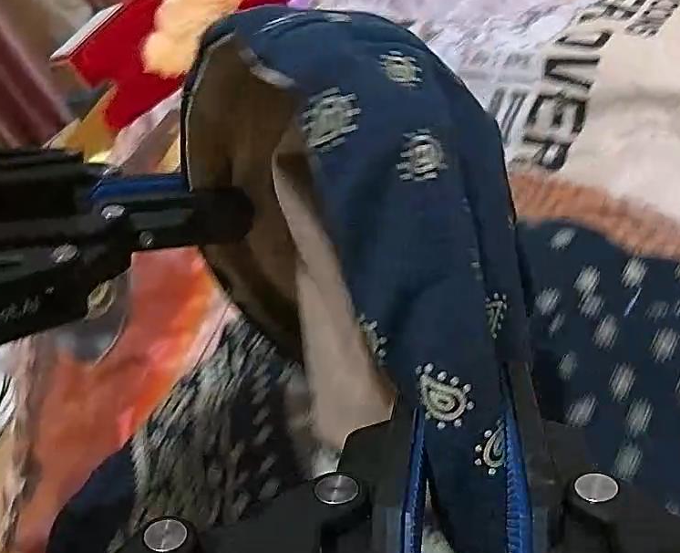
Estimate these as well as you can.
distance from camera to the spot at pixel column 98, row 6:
160.3 centimetres
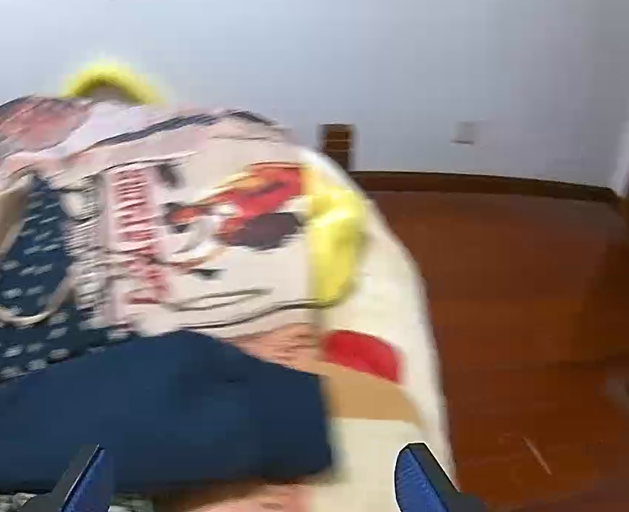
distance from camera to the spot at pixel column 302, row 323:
34.7 centimetres
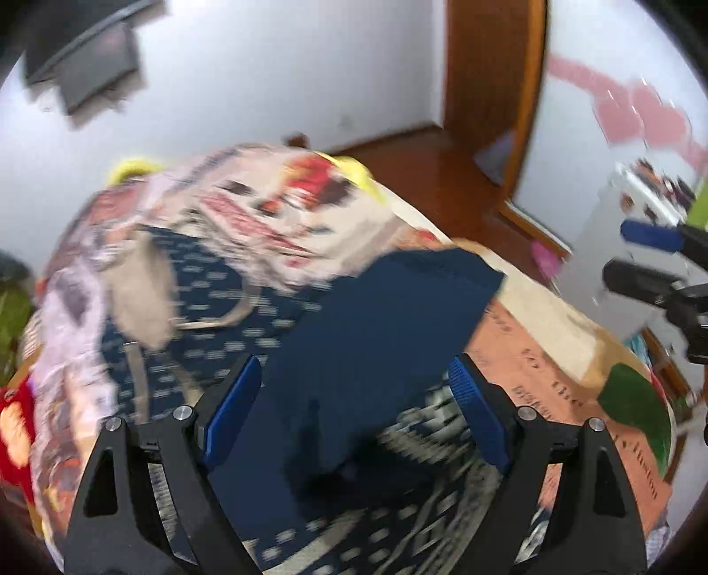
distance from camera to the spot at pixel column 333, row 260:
30.7 centimetres
